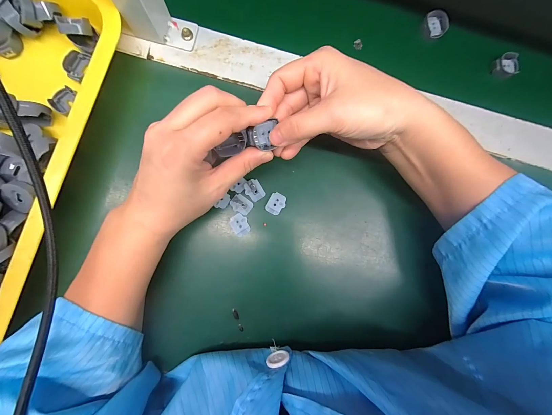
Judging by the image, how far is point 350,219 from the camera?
26.1cm

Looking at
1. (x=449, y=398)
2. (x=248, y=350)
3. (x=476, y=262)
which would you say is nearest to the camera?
(x=449, y=398)

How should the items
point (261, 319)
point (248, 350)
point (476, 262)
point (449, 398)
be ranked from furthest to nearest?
point (261, 319)
point (248, 350)
point (476, 262)
point (449, 398)

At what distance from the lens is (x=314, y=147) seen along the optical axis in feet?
0.861

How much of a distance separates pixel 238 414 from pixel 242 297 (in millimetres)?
94

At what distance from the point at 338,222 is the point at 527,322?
15.7 cm

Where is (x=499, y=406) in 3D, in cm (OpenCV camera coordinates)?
(15.0, 13.4, 16.8)

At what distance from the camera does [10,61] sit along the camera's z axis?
0.239 m

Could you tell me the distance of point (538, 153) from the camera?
0.956 ft

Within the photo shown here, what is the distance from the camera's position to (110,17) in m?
0.218

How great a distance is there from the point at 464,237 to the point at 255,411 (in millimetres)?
209

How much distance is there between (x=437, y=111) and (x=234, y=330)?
0.258 meters

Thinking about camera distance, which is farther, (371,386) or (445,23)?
(445,23)

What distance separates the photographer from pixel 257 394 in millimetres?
181

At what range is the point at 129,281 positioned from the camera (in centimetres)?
18.8

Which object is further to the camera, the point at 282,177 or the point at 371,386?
the point at 282,177

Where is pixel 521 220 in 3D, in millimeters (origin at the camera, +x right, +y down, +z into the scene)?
(177, 10, 178)

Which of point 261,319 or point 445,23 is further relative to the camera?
point 445,23

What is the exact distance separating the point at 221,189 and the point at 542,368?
245 mm

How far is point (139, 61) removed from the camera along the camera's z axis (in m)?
0.252

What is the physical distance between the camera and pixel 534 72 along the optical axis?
0.477 meters

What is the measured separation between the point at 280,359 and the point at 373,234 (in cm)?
15.1

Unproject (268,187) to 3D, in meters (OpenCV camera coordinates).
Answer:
(-0.007, -0.021, 0.254)
